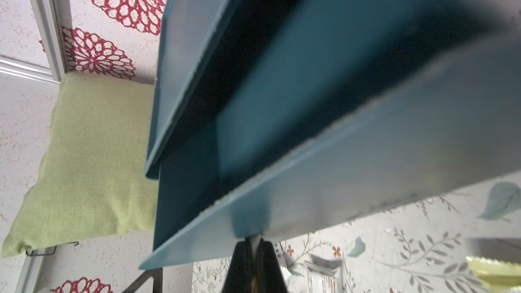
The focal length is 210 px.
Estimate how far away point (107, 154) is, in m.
0.467
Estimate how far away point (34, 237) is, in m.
0.400
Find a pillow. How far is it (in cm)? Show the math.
Location: (93, 196)
Edge pixels: (77, 240), (96, 74)
Size in the image = √((96 − 77)² + (240 − 74)²) = 167 px
Physical size ≈ 37.7 cm
Distance from the camera = focal length × physical size ÷ size in the image = 210 × 37.7 ÷ 167 = 47.4 cm
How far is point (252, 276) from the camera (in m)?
0.077
